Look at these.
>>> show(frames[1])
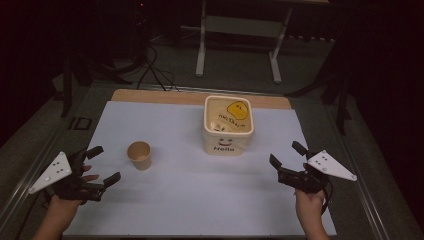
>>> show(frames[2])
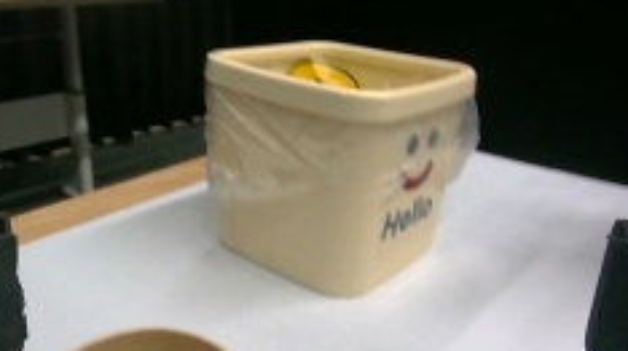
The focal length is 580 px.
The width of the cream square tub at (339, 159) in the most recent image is 195 mm.
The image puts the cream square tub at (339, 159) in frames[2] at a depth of 368 mm.
